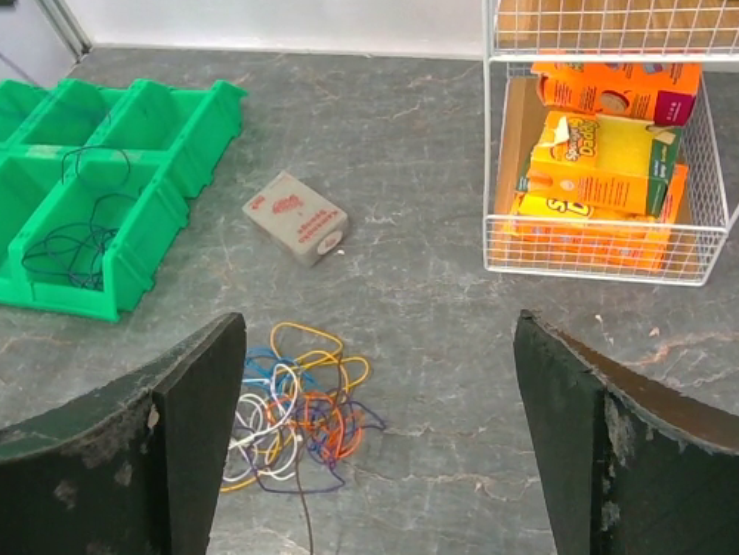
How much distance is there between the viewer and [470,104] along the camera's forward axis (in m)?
0.719

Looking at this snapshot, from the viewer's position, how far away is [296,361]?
1.810ft

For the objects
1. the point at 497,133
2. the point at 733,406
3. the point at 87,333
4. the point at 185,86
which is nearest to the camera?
the point at 733,406

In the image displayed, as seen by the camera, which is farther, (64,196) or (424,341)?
(64,196)

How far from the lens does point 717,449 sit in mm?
64

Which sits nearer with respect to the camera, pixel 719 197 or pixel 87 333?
pixel 719 197

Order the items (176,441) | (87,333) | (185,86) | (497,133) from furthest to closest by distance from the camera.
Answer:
(185,86) → (497,133) → (87,333) → (176,441)

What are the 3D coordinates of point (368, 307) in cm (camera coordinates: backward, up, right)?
(-57.2, -2.9, 0.0)

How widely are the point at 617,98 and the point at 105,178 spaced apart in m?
0.569

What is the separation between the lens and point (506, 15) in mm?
383

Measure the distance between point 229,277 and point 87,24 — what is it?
0.671 meters

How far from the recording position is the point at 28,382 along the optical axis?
0.599 m

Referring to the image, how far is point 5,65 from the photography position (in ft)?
3.054

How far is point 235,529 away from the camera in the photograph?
47.3 centimetres

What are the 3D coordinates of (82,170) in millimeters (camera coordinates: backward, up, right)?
(-665, 123, -330)

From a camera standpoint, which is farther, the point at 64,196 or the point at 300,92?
the point at 300,92

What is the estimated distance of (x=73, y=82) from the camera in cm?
77.9

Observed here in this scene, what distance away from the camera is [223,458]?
0.131m

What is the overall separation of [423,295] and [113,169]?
1.281 feet

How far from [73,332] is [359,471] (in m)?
0.356

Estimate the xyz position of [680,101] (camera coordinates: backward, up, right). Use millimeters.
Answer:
(-510, 161, 284)

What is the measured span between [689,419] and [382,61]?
2.631 feet

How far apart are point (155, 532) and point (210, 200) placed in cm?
64.6
